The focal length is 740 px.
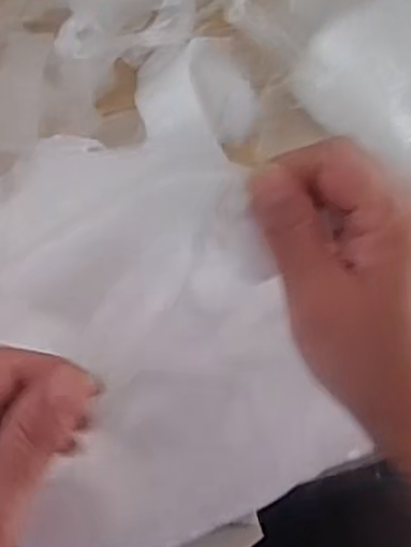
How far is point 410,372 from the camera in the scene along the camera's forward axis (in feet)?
0.848

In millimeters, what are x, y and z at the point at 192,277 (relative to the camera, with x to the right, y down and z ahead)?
(-6, 2, 349)

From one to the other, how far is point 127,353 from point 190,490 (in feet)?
0.222

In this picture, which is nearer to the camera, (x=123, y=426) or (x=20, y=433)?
(x=20, y=433)

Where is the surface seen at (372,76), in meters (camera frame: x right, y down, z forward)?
(0.091, -0.107, 0.404)

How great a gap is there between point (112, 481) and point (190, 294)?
9.1cm

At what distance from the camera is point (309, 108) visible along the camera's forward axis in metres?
0.395

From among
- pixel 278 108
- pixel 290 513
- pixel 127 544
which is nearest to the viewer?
pixel 127 544

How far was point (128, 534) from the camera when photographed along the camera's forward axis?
31.7 cm

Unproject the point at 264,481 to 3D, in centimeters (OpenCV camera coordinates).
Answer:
(2.6, 9.1, 32.4)

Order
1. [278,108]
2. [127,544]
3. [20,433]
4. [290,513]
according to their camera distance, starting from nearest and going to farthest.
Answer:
[20,433]
[127,544]
[278,108]
[290,513]

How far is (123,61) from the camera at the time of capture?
0.409 m

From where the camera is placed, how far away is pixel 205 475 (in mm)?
327

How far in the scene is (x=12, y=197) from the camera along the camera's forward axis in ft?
1.135

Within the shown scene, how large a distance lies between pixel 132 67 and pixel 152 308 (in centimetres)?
15.0

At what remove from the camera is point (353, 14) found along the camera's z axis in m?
0.411

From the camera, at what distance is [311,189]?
26.5 centimetres

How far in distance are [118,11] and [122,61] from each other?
0.029 m

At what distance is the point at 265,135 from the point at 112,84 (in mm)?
90

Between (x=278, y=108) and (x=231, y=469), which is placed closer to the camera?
(x=231, y=469)

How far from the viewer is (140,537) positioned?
0.316 m

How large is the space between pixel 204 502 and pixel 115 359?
0.075m

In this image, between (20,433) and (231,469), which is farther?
(231,469)
